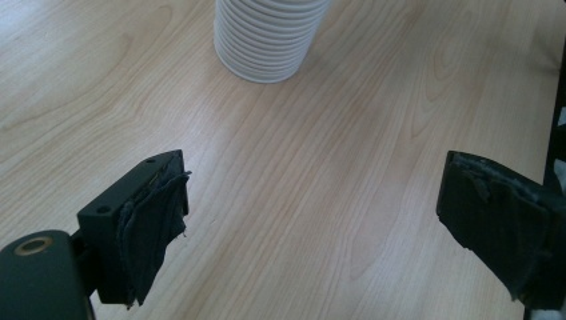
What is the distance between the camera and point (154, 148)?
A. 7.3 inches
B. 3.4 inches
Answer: A.
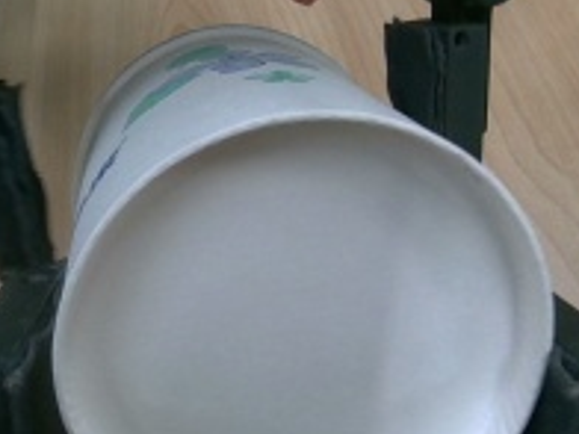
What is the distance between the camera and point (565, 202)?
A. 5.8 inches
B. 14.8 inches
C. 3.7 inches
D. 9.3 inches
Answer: D.
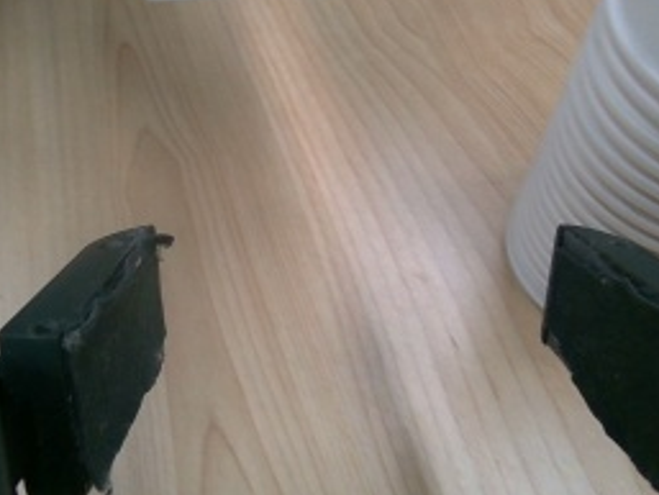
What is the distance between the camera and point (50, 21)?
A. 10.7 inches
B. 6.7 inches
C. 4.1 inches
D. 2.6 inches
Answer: A.
